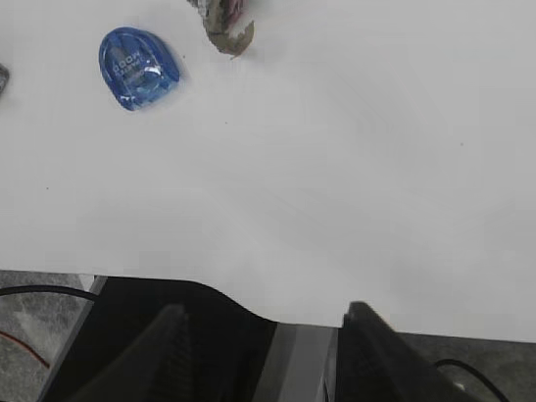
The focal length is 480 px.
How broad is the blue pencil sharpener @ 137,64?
3.8 centimetres

